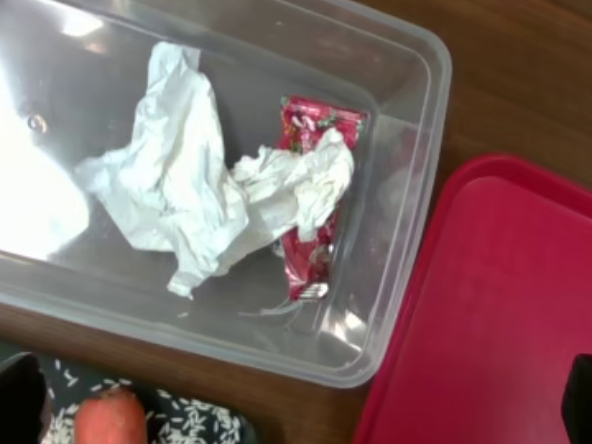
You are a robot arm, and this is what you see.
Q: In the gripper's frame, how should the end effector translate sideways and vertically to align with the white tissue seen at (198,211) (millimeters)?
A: Left: 63 millimeters; down: 70 millimeters.
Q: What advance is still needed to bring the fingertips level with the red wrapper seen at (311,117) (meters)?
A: Around 0.262 meters.
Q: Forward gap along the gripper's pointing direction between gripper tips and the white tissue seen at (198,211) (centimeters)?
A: Around 19.8 centimeters.
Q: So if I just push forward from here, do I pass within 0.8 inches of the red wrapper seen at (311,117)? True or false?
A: False.
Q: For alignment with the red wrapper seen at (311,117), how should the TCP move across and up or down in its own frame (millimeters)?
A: Right: 1 millimeter; down: 36 millimeters.
